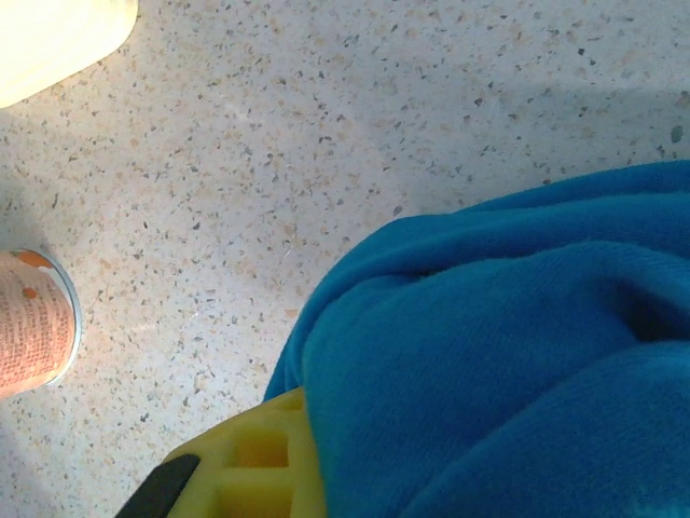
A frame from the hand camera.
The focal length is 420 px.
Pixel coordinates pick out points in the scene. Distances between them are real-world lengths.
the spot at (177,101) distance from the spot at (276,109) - 5.1 centimeters
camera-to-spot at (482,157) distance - 15.4 centimeters
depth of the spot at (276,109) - 17.7 centimeters
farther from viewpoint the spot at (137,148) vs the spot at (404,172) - The spot at (137,148)
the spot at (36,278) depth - 19.9 centimeters
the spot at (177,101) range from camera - 19.1 centimeters
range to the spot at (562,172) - 14.6 centimeters
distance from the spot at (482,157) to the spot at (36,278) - 20.9 centimeters
